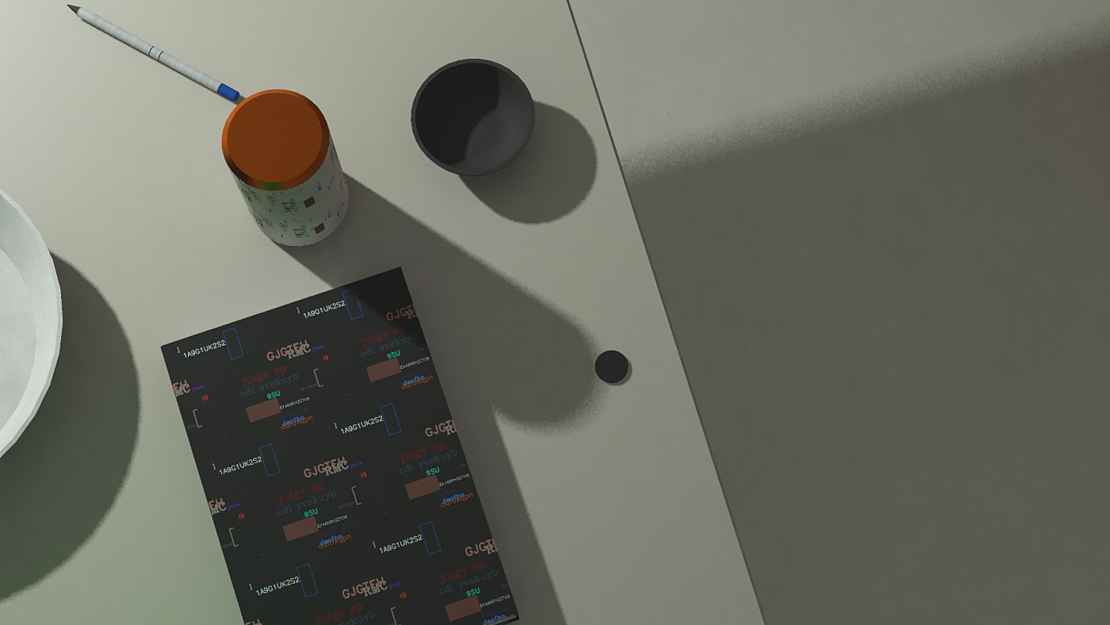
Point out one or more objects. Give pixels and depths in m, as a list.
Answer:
- pen (155,52): 1.373 m
- book (337,465): 1.273 m

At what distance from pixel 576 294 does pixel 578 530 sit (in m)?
0.156

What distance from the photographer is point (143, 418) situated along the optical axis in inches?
51.69

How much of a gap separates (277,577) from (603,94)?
1.103 m

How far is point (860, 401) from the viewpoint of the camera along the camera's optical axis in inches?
85.02

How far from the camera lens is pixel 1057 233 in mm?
2208

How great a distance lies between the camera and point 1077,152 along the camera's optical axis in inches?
87.92

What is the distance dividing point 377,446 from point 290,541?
79mm

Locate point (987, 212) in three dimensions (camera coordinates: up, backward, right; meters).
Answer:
(0.110, -2.215, 0.473)

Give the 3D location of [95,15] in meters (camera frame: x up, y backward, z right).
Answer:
(0.202, -1.382, -0.313)

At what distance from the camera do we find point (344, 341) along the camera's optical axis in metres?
1.295

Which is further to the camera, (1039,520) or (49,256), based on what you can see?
(1039,520)

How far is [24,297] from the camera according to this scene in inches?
52.41

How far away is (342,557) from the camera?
4.125 ft

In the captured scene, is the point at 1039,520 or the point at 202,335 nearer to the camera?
the point at 202,335

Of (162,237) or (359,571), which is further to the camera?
(162,237)

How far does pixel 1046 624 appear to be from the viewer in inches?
82.49

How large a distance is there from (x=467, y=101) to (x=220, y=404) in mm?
265
